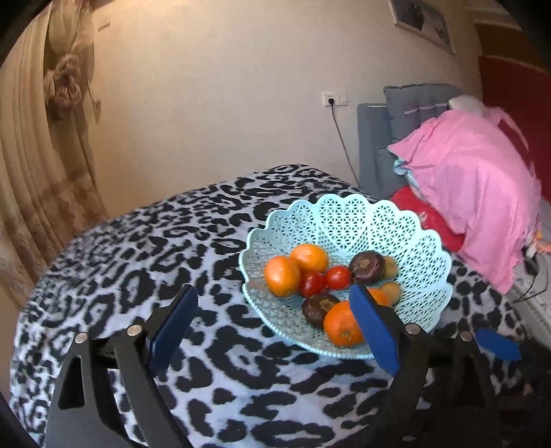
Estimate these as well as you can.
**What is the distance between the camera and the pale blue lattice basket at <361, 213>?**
27 centimetres

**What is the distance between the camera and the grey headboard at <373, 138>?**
116 centimetres

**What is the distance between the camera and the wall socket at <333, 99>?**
111 centimetres

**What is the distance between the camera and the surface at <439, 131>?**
88 centimetres

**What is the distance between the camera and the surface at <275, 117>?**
108 centimetres

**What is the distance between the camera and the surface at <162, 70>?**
77 centimetres

